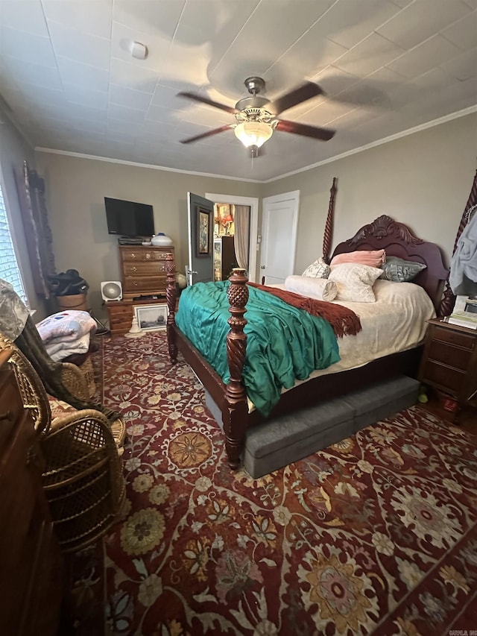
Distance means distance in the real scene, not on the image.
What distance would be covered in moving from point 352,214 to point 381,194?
1.32 feet

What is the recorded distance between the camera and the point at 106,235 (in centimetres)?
393

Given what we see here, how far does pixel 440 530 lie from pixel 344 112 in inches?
120

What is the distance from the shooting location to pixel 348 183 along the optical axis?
3260mm

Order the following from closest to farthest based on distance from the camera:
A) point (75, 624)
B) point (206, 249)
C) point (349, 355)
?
point (75, 624) → point (349, 355) → point (206, 249)

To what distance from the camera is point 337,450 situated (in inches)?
70.7

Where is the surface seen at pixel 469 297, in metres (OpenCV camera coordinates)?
(1.91, -0.17, 2.10)

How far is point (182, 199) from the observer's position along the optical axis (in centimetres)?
430

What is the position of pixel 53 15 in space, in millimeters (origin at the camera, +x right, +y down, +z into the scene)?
(-975, -1593, 1339)

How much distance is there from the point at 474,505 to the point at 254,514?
125 centimetres

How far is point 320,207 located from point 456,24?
2.37 metres

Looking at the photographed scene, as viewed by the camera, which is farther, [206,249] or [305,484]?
[206,249]

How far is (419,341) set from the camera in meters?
2.36

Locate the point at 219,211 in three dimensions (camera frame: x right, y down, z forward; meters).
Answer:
(-0.47, -2.62, 6.26)

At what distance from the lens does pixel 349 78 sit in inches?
69.9

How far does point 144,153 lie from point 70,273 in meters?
1.90

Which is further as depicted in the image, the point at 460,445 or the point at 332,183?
the point at 332,183

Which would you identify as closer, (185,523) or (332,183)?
(185,523)

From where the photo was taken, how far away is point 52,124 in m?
2.67

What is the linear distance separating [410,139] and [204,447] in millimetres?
3469

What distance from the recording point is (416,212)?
8.64 ft

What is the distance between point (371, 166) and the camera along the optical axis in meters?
2.97

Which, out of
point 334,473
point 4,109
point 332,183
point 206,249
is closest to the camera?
point 334,473
